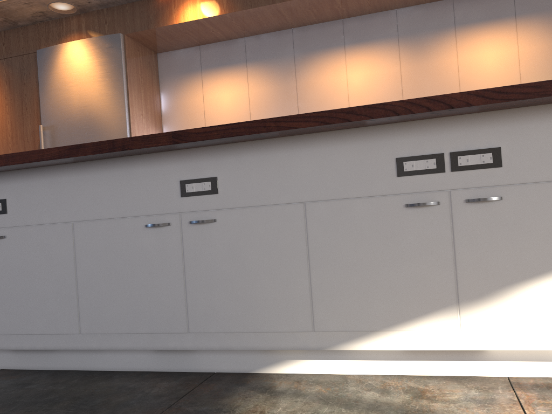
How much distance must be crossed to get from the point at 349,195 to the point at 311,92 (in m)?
2.97

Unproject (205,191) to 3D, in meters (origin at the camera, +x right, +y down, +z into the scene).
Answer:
(-0.36, -0.10, 1.88)

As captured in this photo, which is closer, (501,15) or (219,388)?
(219,388)

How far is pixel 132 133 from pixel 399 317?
3.50 metres

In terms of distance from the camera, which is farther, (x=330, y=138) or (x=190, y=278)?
(x=190, y=278)

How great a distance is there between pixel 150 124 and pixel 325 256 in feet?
11.5

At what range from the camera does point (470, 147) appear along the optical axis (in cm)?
162

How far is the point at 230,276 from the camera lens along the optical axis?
6.11ft

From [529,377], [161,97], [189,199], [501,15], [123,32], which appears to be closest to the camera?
[529,377]

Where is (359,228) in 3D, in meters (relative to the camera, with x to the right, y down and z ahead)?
(0.23, 0.04, 1.72)

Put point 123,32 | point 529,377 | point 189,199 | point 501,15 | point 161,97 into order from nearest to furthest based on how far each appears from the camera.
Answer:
1. point 529,377
2. point 189,199
3. point 501,15
4. point 123,32
5. point 161,97

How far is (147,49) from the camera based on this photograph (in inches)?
187

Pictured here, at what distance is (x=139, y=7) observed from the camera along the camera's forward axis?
4361 mm

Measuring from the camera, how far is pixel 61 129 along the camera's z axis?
4.53 m

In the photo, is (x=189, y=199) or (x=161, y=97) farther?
(x=161, y=97)

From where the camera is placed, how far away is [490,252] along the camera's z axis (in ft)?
5.27

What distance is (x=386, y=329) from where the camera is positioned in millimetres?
1702

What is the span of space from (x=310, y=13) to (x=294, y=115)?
2.97 metres

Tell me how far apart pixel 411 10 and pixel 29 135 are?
3.82 m

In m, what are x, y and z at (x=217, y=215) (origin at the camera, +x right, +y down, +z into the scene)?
(-0.31, -0.01, 1.87)

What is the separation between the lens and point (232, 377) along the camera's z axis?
1868mm

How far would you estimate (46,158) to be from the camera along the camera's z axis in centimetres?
195

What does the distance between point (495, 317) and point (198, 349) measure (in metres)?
1.12
